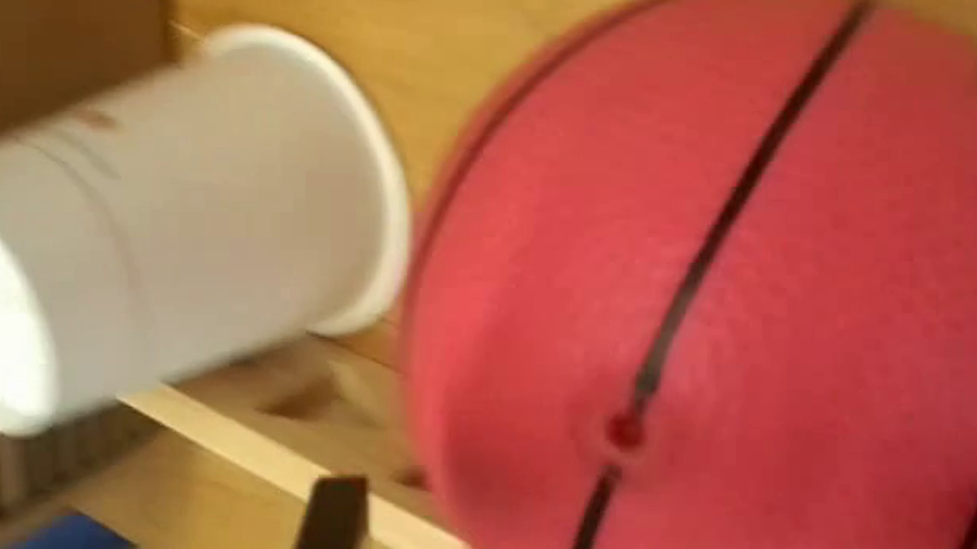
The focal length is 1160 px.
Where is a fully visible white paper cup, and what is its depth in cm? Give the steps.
Position in the image: (173, 227)
Edges: (84, 101), (206, 367)
Apparent span = √((206 − 84)² + (367 − 101)²) = 293 px
Actual span ≈ 7.1 cm
Depth = focal length × actual span / apparent span = 1160 × 7.1 / 293 = 28.1 cm
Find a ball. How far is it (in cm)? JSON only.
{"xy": [770, 309], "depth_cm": 14.5}
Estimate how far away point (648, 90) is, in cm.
15.6
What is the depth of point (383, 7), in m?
0.294
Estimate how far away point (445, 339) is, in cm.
17.0
